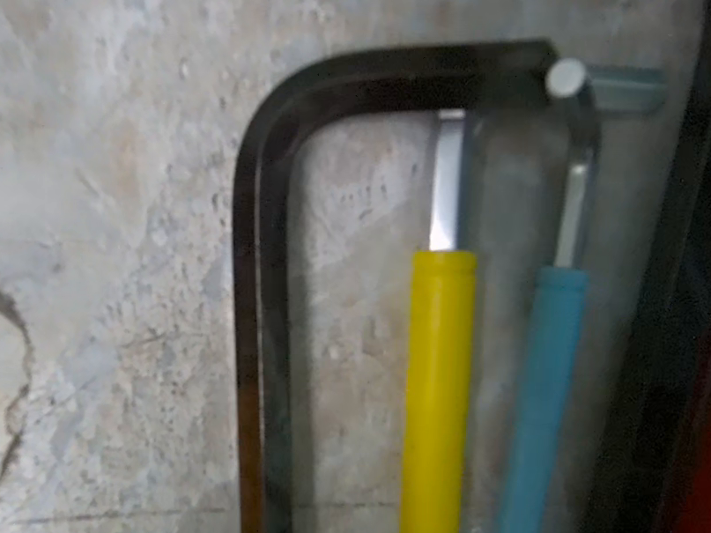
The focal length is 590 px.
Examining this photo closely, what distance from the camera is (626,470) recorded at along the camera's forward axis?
0.344 ft

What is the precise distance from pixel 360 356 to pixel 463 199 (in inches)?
1.02

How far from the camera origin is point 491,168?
3.92 inches

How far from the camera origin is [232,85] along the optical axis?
86 millimetres

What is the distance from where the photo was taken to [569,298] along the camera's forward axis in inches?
3.91

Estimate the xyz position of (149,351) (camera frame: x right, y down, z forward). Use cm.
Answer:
(-3.0, 1.2, 8.3)

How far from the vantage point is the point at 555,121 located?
102 mm

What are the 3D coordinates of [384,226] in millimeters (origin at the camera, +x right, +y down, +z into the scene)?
(4, -5, 94)

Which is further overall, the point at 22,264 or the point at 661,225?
the point at 661,225

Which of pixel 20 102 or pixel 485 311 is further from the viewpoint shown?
pixel 485 311

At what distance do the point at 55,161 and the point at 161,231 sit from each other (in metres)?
0.02

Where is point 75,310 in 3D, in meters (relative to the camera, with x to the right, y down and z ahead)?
(-0.040, 0.006, 0.079)

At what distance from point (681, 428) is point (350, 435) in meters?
0.05

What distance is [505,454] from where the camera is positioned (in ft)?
0.34

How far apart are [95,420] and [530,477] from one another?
0.226 feet

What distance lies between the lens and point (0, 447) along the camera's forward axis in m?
0.08

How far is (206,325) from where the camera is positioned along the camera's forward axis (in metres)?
0.09

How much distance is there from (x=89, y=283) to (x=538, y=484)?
0.08m

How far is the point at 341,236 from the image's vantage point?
0.09 metres

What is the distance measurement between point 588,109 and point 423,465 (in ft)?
0.18
